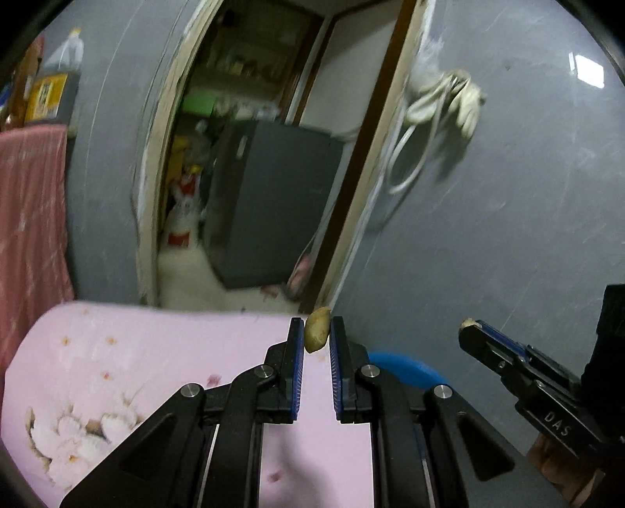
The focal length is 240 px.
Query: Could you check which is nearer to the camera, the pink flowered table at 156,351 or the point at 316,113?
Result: The pink flowered table at 156,351, by the look of it.
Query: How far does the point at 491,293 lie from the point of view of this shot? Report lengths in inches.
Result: It's roughly 22.9 inches from the lens.
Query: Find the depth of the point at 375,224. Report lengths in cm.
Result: Estimated at 92.5 centimetres.
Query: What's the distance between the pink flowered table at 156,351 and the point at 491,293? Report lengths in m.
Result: Estimated: 0.809 metres.
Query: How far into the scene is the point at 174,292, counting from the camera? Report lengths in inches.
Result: I'd estimate 40.7 inches.
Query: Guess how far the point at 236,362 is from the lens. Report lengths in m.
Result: Its depth is about 0.256 metres.
